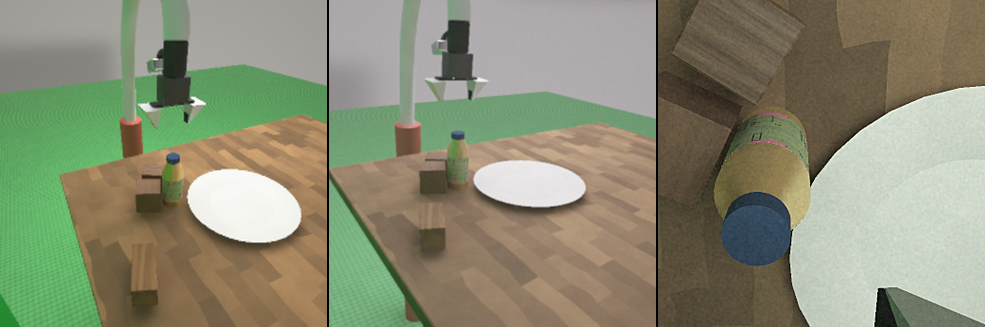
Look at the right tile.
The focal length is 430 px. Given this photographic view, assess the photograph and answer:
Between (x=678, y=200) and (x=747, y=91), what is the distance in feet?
0.26

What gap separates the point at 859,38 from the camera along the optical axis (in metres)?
0.28

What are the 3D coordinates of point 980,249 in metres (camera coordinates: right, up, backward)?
(0.122, -0.066, -0.342)

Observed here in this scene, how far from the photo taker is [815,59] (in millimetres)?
285

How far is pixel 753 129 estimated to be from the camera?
248 mm

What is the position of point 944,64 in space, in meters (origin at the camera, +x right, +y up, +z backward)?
(0.081, 0.066, -0.292)

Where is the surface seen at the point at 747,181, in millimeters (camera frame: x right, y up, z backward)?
(-35, -8, -197)

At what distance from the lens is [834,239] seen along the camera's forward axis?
12.74 inches

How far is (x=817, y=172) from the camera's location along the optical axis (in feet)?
1.03

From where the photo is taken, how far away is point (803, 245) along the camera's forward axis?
0.32 metres

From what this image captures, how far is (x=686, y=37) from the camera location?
22.3 centimetres

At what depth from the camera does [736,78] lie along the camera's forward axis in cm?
23.2

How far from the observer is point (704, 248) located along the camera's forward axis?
333 mm
